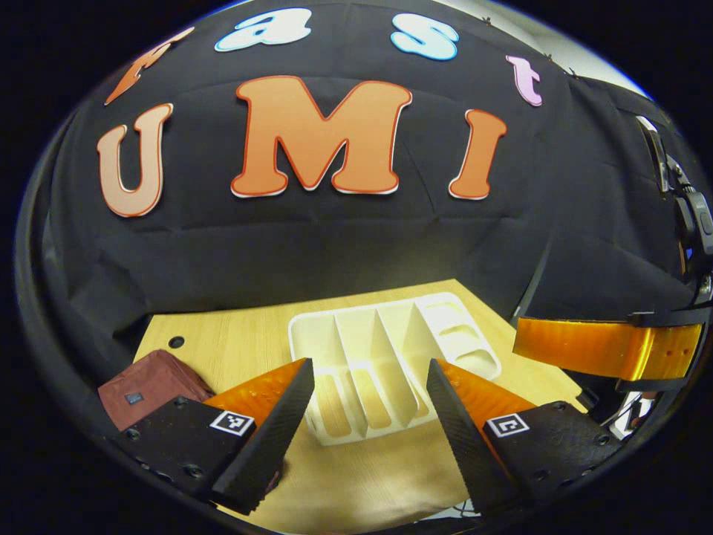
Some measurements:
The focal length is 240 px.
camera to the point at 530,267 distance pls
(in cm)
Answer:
About 93.2 centimeters.
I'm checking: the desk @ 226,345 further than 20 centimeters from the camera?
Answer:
yes
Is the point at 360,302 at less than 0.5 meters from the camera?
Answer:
no
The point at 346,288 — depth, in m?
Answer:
That's 0.737 meters.
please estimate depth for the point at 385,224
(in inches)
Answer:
It's 24.3 inches away.
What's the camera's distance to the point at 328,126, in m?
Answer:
Looks like 0.417 meters.
